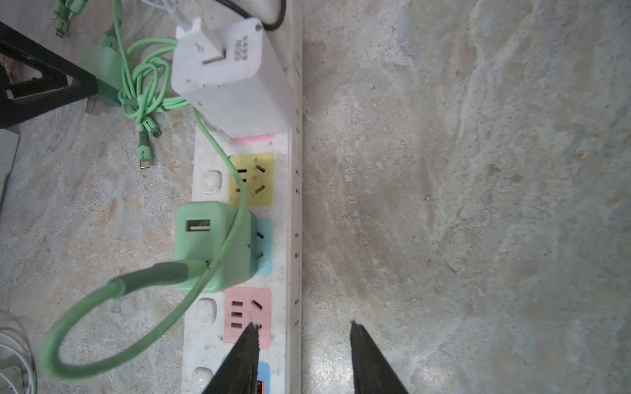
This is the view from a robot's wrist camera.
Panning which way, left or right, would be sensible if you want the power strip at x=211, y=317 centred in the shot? left
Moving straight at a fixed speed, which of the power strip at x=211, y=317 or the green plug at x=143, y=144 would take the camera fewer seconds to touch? the power strip
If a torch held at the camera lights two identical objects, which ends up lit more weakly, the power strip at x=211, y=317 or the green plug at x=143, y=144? the green plug
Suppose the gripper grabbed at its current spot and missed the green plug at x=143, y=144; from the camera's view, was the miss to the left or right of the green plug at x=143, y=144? right
